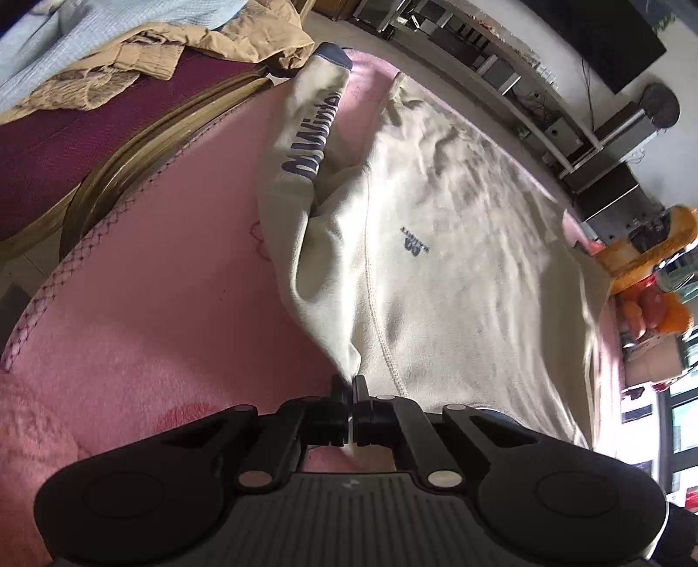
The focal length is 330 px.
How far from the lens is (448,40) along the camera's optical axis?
1.56 metres

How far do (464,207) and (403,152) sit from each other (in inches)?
3.70

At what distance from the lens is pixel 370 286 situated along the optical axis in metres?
0.23

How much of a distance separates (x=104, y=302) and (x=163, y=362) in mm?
53

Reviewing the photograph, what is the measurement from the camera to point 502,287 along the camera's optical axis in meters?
0.32

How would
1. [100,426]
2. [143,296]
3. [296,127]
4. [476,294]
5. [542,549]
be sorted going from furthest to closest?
1. [476,294]
2. [296,127]
3. [143,296]
4. [100,426]
5. [542,549]

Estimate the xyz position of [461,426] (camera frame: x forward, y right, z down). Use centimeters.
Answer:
(8.0, 2.9, 3.2)

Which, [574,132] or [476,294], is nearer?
[476,294]

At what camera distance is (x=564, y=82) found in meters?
1.51

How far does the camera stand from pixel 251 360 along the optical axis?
17.9cm

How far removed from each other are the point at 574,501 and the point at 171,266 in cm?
21.5

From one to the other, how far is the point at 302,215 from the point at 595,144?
2.48 m

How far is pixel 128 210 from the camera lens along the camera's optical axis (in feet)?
0.57

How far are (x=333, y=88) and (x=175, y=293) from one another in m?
0.30

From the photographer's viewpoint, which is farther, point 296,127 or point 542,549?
point 296,127

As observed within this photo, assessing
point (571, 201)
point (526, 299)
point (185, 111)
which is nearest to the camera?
point (185, 111)

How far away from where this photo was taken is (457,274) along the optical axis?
28.9 centimetres

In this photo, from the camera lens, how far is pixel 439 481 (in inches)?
2.28

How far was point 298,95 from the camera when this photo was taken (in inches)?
10.98

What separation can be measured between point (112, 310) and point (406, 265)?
21.7cm

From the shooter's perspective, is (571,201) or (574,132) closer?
(574,132)

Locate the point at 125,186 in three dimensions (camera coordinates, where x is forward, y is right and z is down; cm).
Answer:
(17.7, -16.1, -8.6)

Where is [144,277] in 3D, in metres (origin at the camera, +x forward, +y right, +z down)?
(0.166, -0.125, -0.018)
